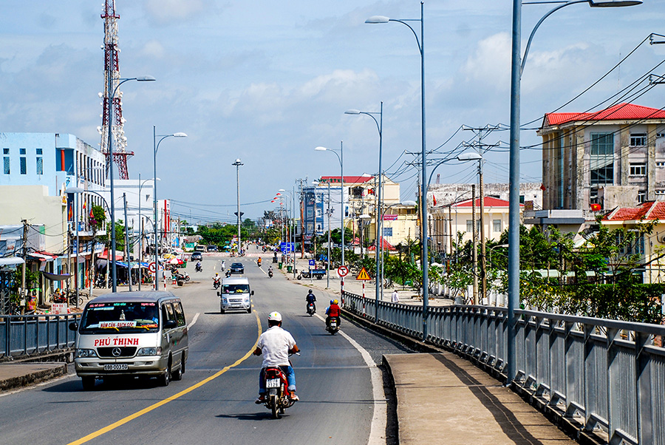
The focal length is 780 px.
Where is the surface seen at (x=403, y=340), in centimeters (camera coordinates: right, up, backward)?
(279, -461, -3039)

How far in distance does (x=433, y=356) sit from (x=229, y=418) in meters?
8.91

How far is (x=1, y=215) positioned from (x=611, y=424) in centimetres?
5170

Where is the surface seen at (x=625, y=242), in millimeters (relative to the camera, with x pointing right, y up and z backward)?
(14501, -969, -38469)

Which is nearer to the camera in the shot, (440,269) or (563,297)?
(563,297)

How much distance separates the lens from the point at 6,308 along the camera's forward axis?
117 ft

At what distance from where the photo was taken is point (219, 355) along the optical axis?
2655cm

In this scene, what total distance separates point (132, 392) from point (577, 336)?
32.9 feet

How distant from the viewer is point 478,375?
14977 millimetres

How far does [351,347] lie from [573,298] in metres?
13.5

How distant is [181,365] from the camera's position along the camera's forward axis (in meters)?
18.7

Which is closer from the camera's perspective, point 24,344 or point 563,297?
point 24,344

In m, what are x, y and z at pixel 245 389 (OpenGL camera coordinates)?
(-1.80, -3.48, -16.14)

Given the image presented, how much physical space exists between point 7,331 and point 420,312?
1467 cm

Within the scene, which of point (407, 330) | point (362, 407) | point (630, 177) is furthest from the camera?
point (630, 177)

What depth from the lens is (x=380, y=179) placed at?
1655 inches

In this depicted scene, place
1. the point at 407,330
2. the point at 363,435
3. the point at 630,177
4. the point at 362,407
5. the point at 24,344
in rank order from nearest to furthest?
the point at 363,435, the point at 362,407, the point at 24,344, the point at 407,330, the point at 630,177

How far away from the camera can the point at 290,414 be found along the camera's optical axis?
12.3m

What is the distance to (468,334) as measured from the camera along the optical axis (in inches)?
744

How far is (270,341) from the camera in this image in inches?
455

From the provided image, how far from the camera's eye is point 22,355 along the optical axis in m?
23.6

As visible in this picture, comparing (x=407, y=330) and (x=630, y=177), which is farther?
(x=630, y=177)

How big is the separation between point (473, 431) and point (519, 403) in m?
2.27
